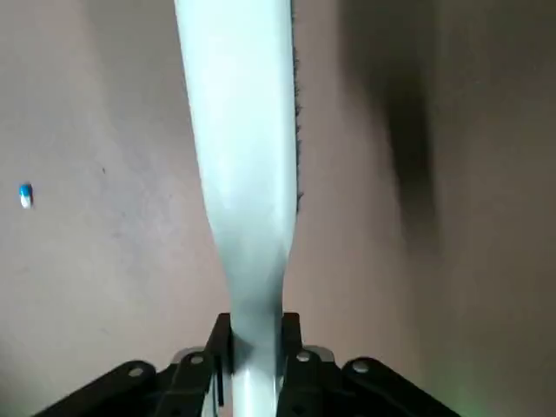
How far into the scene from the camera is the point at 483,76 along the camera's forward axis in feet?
0.816

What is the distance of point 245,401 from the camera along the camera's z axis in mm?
136

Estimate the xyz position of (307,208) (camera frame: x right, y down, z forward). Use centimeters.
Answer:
(2.4, -0.2, 29.5)

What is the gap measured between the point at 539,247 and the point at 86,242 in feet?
1.375

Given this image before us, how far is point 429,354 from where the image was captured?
346mm

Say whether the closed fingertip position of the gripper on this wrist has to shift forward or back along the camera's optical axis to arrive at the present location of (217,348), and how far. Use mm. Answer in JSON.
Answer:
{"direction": "back", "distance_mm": 38}

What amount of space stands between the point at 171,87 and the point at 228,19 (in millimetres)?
203

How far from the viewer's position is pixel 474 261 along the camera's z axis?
305mm

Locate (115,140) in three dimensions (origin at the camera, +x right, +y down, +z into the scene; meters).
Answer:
(-0.139, -0.060, 0.286)

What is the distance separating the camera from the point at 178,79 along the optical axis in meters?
0.264

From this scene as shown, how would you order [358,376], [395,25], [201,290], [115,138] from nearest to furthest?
[358,376] < [395,25] < [115,138] < [201,290]

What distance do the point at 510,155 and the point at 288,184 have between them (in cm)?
24.6

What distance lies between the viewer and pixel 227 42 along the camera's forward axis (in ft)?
0.284

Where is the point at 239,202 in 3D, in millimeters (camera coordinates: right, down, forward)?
(-12, -2, 105)

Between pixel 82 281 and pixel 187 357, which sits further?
pixel 82 281

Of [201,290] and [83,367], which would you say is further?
[83,367]

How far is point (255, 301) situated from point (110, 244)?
10.09 inches

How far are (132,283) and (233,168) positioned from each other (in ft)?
0.943

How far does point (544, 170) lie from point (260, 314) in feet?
0.906

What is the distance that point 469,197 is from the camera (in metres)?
0.283

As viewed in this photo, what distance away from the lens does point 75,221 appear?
318 millimetres

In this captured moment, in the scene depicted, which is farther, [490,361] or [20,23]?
[490,361]

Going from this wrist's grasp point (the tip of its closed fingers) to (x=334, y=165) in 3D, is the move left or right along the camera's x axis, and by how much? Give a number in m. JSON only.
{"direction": "right", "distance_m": 0.055}

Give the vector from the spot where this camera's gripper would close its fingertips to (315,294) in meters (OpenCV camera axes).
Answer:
(0.044, 0.028, 0.172)

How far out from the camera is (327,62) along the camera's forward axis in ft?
0.828

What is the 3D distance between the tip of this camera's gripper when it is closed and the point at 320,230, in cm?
15.8

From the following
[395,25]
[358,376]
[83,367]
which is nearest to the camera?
[358,376]
